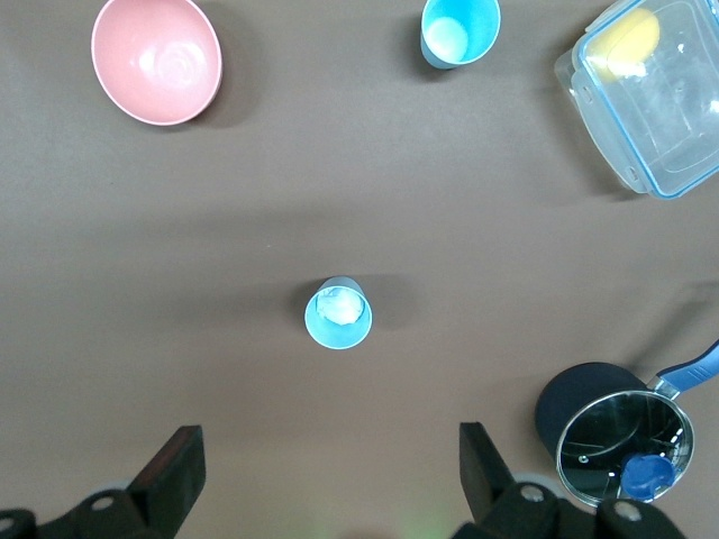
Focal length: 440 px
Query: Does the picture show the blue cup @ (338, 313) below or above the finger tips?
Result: above
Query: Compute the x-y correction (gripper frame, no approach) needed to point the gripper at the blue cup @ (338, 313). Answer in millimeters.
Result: left 16; down 41
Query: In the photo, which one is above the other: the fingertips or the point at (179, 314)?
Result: the point at (179, 314)
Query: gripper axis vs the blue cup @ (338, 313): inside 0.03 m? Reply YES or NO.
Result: NO
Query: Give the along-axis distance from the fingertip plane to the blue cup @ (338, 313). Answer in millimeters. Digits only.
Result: 394
